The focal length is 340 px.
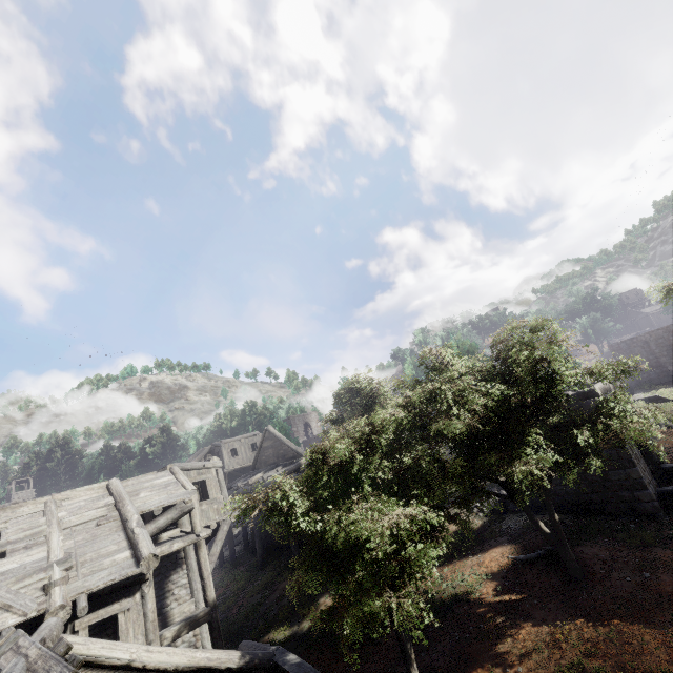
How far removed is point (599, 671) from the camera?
7719mm

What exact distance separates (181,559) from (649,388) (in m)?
47.7

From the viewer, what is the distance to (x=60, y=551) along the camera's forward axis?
10.7m

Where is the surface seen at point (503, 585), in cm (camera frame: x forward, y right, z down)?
(1197, 593, 885)

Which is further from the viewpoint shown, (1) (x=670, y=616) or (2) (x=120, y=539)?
(2) (x=120, y=539)

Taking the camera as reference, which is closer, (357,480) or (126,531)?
(357,480)

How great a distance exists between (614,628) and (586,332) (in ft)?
233

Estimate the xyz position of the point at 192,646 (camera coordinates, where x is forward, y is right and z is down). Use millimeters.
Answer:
(14117, -6022, 12992)

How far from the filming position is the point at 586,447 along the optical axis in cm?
1048

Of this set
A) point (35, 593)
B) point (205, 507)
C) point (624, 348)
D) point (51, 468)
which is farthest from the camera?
point (51, 468)

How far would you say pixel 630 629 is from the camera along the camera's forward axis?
8.32 meters

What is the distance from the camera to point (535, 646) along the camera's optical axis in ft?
30.0

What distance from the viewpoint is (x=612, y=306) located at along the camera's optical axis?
2921 inches

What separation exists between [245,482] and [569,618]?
21.8 m

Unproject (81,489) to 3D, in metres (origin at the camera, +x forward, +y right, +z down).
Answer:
(14.02, -10.63, 6.38)

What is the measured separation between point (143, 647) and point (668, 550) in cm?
1515

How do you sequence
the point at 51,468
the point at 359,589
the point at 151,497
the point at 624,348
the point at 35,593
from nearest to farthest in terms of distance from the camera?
the point at 359,589 < the point at 35,593 < the point at 151,497 < the point at 624,348 < the point at 51,468

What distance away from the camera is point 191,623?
12.7 meters

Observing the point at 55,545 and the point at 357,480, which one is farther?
the point at 55,545

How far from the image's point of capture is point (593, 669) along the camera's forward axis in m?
7.87

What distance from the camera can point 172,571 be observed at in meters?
14.8

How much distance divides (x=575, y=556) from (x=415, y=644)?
622cm

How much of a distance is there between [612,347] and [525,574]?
4025 cm
